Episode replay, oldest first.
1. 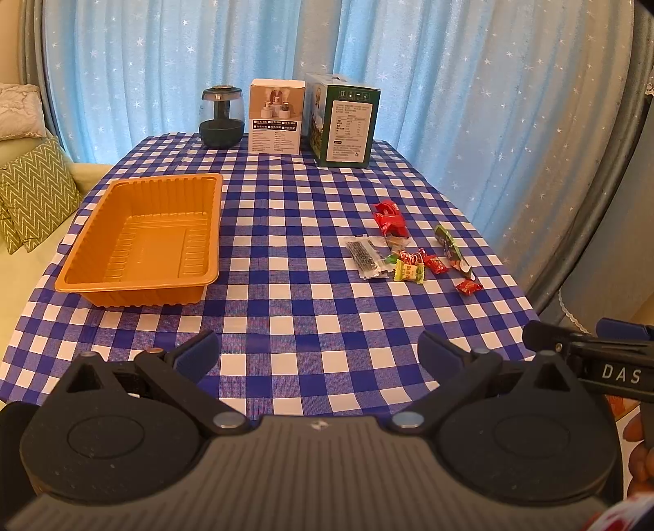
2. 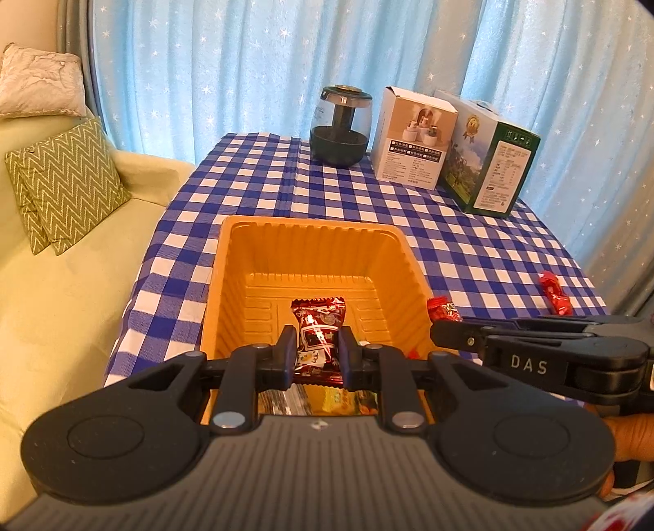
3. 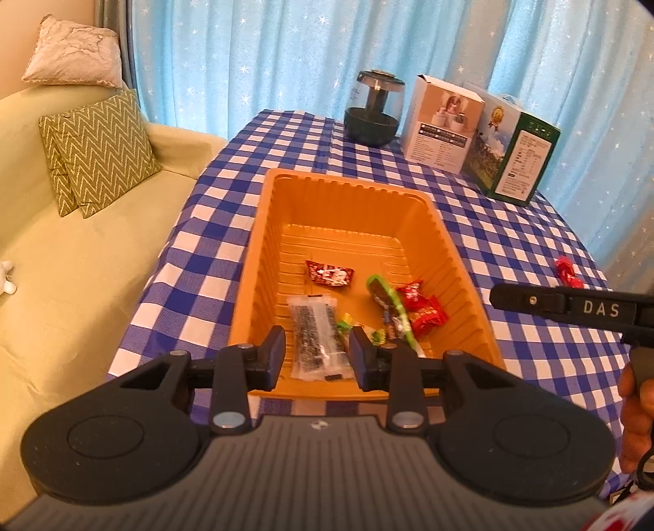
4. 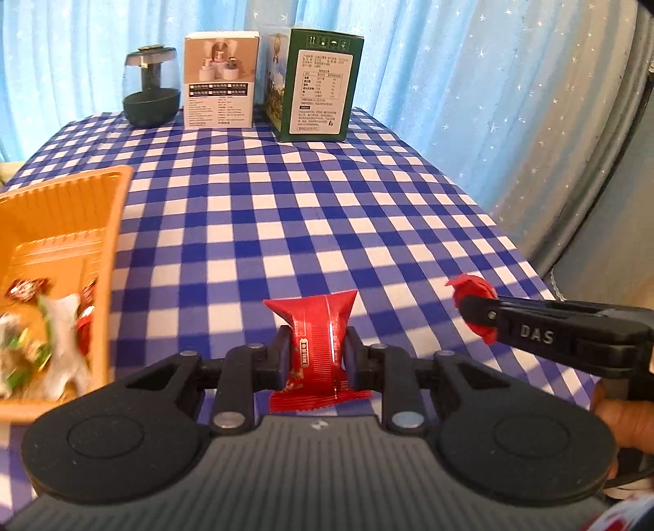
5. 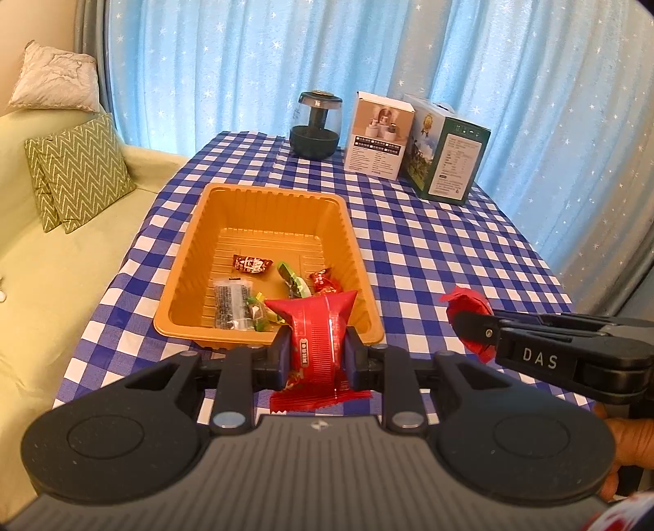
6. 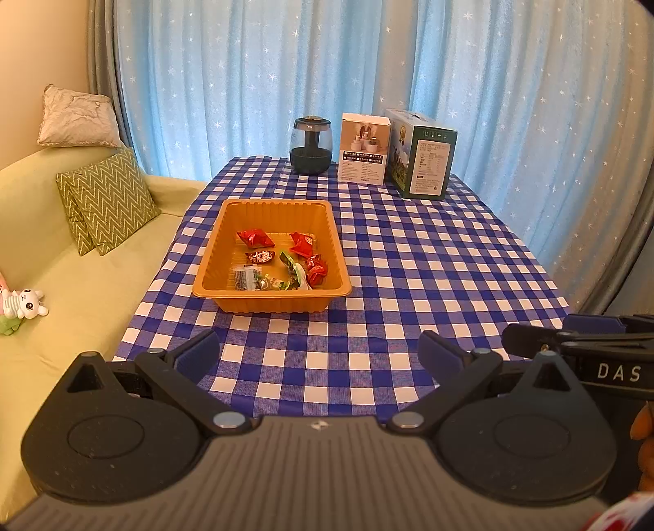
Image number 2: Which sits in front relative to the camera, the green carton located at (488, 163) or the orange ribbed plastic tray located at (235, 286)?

The orange ribbed plastic tray

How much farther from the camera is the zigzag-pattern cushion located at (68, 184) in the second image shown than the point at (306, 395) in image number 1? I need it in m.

0.437 meters

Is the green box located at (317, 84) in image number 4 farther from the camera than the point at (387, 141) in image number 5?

No

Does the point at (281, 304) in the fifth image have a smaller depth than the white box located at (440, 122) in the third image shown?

Yes

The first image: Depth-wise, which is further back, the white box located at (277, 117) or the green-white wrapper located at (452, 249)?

The white box

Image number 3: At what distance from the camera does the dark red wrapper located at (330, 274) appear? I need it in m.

0.318 meters

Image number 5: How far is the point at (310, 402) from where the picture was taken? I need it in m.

0.131 meters

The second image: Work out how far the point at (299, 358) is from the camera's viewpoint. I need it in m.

0.143 meters

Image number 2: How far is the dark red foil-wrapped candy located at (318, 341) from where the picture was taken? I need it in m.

0.149 meters

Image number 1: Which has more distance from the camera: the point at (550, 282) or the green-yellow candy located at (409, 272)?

The point at (550, 282)

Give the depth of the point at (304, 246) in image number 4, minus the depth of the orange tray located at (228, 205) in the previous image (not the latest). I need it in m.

-0.121 meters

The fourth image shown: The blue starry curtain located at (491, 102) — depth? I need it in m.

0.725 meters

